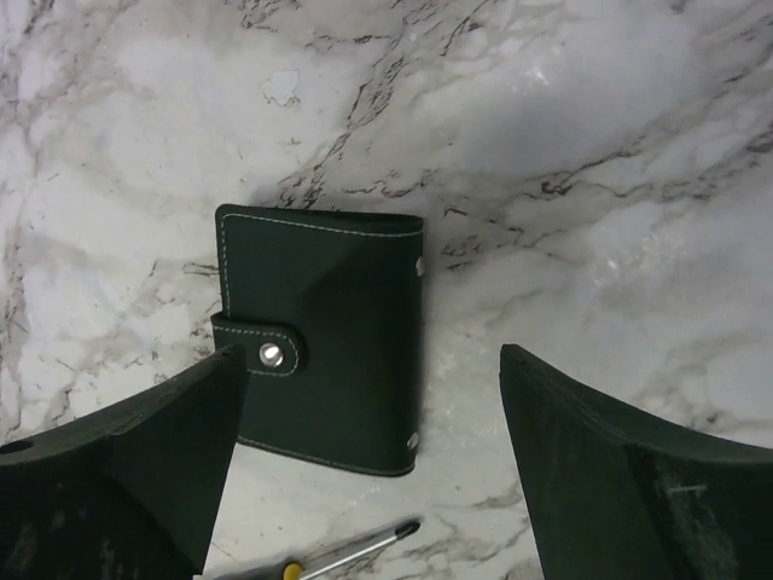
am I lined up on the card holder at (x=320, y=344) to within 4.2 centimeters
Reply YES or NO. YES
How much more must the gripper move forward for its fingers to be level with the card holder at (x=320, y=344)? Approximately 1.6 centimeters
